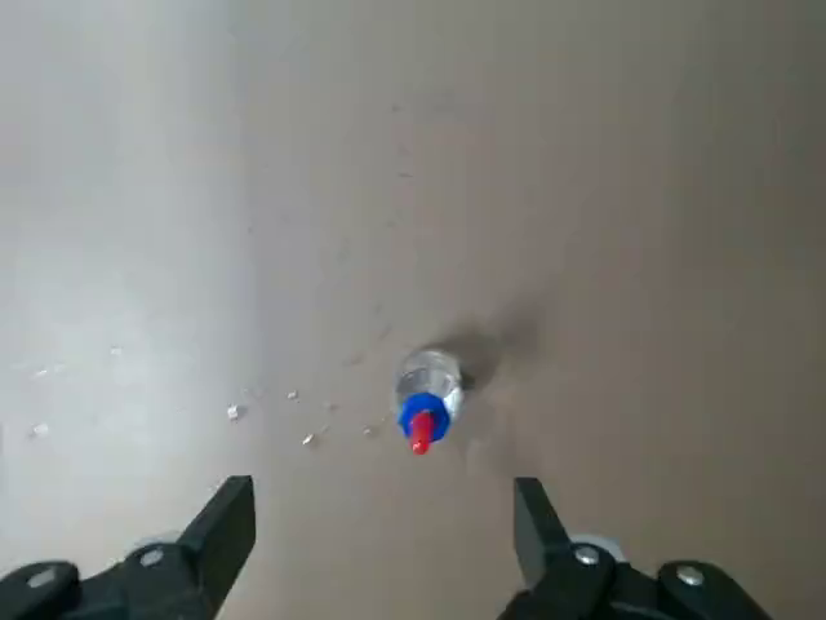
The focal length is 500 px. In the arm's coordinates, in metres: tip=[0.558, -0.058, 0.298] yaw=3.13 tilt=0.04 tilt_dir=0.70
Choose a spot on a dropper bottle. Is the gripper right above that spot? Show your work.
Dropper bottle: pixel (429, 386)
Where the gripper would land: (416, 326)
Error right in the image ≈ 0.011 m
Error up in the image ≈ -0.029 m
Image right, in the arm's axes = (cos(yaw), sin(yaw)) = (cos(3.13), sin(3.13)) = (-1.000, 0.012)
Image up, in the arm's axes = (-sin(yaw), cos(yaw)) = (-0.012, -1.000)
Move = error right × image right + error up × image up = 0.011 × (-1.000, 0.012) + (-0.029) × (-0.012, -1.000) = (-0.011, 0.029) m
Goal = tip + move = (0.558, -0.058) + (-0.011, 0.029) = (0.547, -0.029) m
Distance to move = √((-0.011)² + 0.029²) = 0.031 m
Lined up (within 0.02 m)? 0.031 ≥ 0.02, so no
